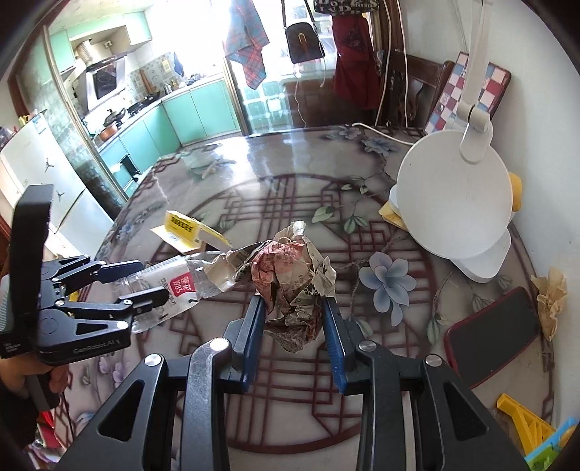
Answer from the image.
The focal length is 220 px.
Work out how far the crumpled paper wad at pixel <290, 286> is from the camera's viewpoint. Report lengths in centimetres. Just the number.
12.0

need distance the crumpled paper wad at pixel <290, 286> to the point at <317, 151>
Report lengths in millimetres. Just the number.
396

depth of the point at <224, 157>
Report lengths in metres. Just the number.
0.503

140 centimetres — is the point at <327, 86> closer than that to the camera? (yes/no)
yes

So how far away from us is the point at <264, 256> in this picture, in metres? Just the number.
0.120

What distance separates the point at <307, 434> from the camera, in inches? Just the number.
6.4

